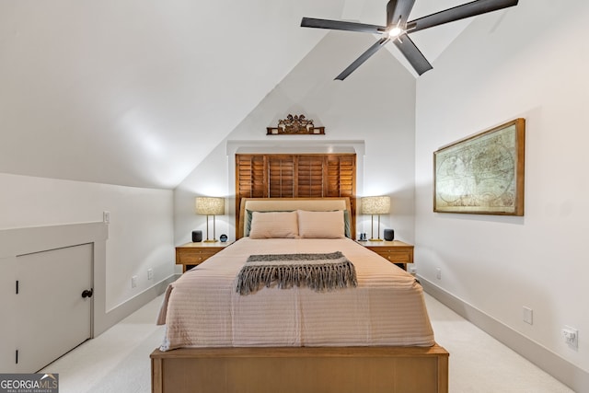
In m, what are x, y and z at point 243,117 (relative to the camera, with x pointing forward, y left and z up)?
(3.98, 0.72, 1.12)

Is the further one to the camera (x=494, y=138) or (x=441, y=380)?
(x=494, y=138)

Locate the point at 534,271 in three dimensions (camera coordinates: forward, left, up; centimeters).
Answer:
(204, -174, -55)

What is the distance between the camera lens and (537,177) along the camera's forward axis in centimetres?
201

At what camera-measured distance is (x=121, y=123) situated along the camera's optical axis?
7.14ft

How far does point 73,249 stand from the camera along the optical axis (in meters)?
2.25

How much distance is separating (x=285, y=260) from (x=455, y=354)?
1.54m

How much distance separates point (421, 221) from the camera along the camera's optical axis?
3.80 m

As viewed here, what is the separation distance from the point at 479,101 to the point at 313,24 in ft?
5.65

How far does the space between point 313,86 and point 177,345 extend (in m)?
3.54

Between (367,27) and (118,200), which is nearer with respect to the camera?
(367,27)

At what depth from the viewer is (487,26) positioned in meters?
2.51

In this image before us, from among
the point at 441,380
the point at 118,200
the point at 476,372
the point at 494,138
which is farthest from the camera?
the point at 118,200

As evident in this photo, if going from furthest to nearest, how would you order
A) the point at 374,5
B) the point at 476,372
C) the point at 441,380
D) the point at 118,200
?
1. the point at 374,5
2. the point at 118,200
3. the point at 476,372
4. the point at 441,380

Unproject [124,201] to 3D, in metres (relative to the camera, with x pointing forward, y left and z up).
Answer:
(2.93, 1.77, -0.05)

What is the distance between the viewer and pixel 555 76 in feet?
6.18

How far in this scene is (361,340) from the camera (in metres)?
1.57

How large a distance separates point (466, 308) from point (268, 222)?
2264 mm

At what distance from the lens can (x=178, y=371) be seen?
157 centimetres

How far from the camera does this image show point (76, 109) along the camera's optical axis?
1742mm

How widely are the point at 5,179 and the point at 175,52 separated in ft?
4.46

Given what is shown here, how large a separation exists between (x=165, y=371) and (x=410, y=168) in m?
3.65

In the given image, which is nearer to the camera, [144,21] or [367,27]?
[144,21]
